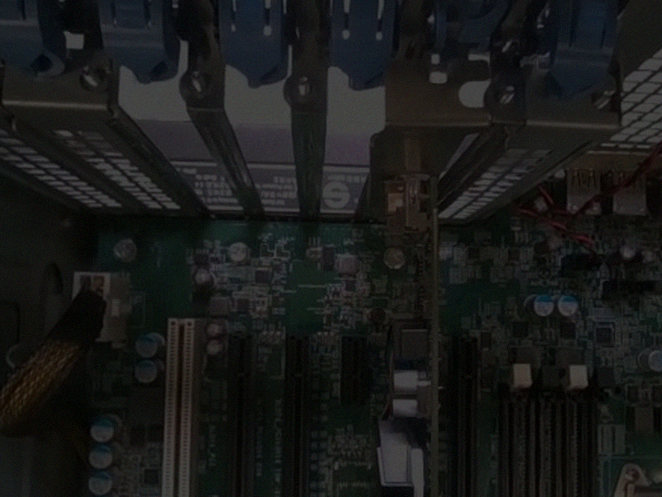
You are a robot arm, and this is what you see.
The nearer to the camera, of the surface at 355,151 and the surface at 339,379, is the surface at 355,151.
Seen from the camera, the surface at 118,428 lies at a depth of 211 millimeters.
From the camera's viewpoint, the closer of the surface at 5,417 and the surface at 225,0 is the surface at 225,0.
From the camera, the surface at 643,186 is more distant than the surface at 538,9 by 101 millimeters.
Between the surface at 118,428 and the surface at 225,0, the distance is 162 millimeters.
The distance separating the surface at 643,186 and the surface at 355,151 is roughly 128 millimeters.
